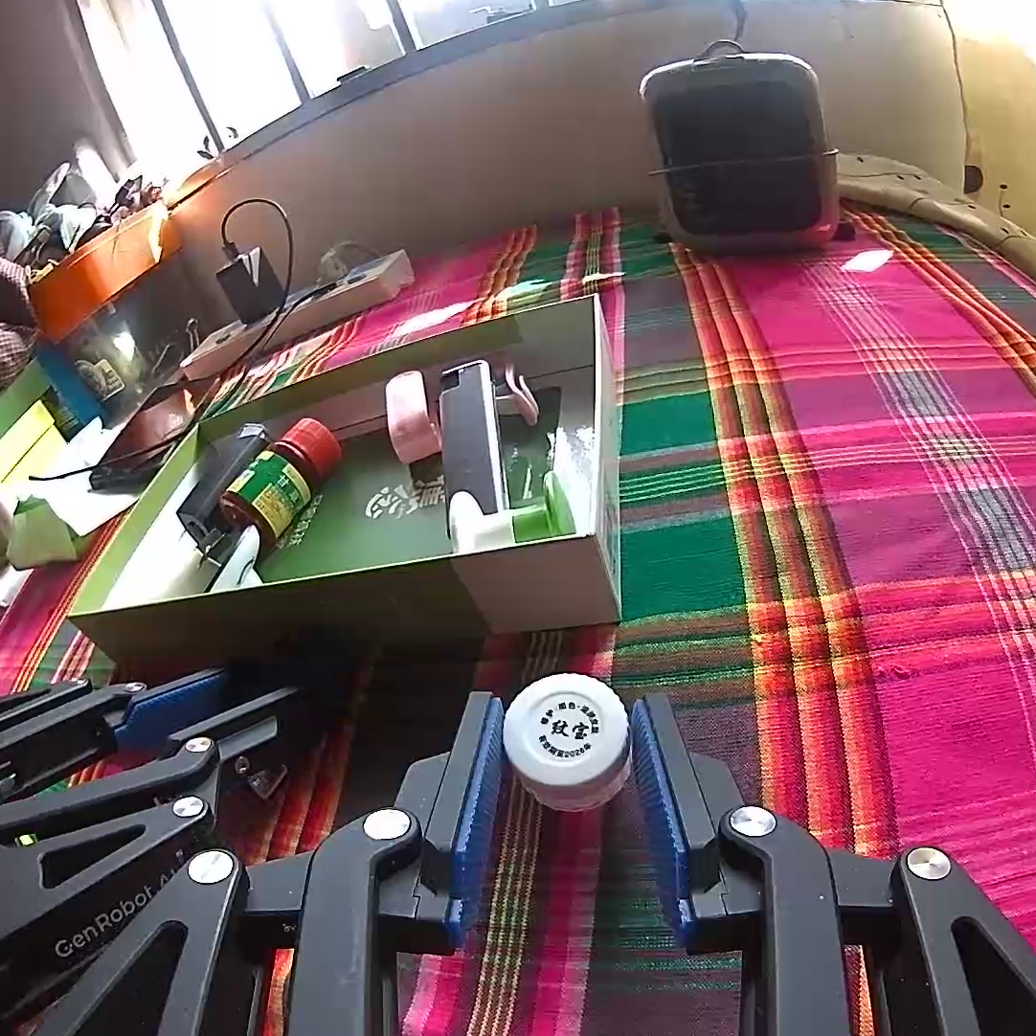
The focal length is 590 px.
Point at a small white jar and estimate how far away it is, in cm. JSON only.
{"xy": [568, 750], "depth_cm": 11.6}
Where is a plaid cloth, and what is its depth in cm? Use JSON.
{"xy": [949, 496], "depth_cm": 15.8}
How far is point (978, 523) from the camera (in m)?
0.148
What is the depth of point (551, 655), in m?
0.162
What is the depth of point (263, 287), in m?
0.471
